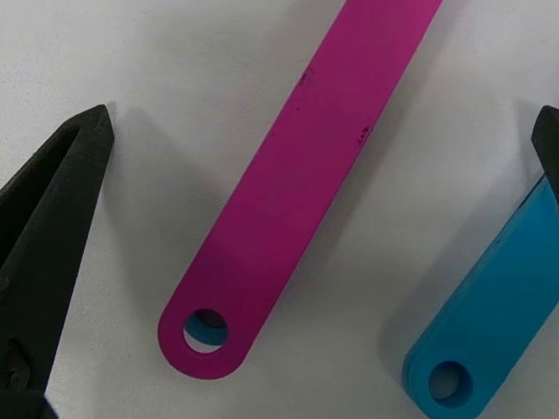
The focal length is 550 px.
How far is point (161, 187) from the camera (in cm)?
12.9
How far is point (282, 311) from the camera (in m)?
0.126
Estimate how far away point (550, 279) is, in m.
0.123
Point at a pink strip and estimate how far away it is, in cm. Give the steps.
Location: (268, 220)
Endpoints: (283, 106), (360, 149)
Apparent size = sqrt((360 - 283)**2 + (149 - 106)**2) = 88 px
Real size ~ 2.0 cm
Depth = focal length * real size / apparent size = 550 * 2.0 / 88 = 12.5 cm
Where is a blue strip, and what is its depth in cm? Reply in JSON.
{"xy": [481, 331], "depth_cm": 12.1}
